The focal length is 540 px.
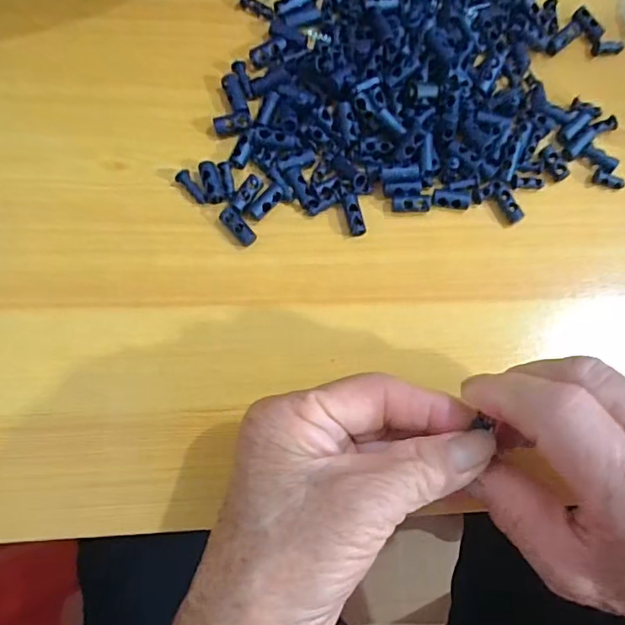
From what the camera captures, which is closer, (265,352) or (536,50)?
(265,352)

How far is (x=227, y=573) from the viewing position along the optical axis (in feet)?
0.53

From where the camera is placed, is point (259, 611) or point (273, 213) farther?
point (273, 213)

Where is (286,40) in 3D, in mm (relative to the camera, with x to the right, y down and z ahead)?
(-10, -130, 286)

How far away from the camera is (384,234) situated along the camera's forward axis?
0.869 feet

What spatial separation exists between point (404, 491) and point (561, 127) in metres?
0.21

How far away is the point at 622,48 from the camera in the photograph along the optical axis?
28.7 centimetres

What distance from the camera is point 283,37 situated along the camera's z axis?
0.29 m

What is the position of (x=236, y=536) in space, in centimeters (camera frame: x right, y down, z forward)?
(-2.4, 7.1, 16.6)

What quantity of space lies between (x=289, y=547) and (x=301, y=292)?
0.422ft

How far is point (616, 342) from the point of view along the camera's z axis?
0.817 ft

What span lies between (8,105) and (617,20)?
30.5cm

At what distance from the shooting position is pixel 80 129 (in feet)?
0.92

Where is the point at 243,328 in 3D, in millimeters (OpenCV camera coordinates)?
(-31, 9, 254)

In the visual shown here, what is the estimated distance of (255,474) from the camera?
17.6cm

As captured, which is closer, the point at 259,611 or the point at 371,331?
the point at 259,611

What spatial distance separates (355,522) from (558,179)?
207mm

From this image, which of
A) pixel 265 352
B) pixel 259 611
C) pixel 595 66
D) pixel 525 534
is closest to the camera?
pixel 259 611

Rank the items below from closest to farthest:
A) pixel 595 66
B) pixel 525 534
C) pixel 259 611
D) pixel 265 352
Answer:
pixel 259 611 < pixel 525 534 < pixel 265 352 < pixel 595 66

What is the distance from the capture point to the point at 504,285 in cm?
25.9

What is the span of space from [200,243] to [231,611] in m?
0.17

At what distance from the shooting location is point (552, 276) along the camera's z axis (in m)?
0.26

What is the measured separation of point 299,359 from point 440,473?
9.5 cm
